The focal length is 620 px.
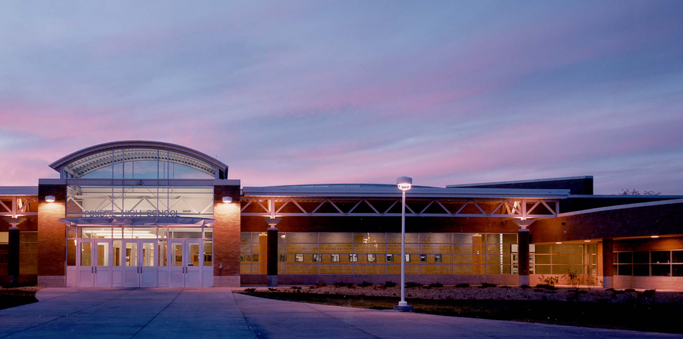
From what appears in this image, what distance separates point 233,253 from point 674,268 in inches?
961

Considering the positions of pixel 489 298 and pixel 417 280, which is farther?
pixel 417 280

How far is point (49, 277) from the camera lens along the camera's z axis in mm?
32560

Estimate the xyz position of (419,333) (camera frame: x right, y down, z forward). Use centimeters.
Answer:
(174, 364, 1382)

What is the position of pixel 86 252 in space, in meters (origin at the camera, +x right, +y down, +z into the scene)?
(-13.43, 4.38, 32.96)

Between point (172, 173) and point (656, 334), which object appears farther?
point (172, 173)

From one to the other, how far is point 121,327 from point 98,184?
20.8 m

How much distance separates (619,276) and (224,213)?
24.7 m

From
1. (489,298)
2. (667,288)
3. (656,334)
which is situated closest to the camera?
(656,334)

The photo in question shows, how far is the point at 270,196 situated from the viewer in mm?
36070

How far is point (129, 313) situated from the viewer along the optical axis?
17.7 m

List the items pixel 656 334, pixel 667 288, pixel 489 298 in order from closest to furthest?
pixel 656 334
pixel 489 298
pixel 667 288

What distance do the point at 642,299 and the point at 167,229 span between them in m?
23.3

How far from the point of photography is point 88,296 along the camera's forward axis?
24.4m

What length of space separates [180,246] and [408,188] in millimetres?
16431

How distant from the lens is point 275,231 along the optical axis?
36.5m

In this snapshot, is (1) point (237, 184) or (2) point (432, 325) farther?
(1) point (237, 184)

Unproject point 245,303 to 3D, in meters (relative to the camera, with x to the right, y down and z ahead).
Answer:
(-3.47, 4.84, 22.56)

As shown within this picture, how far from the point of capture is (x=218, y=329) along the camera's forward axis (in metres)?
14.2

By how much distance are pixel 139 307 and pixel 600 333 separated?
1340 centimetres

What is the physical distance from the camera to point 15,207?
3486 cm

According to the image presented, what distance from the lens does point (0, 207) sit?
38366 mm

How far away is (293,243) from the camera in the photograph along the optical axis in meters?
40.4
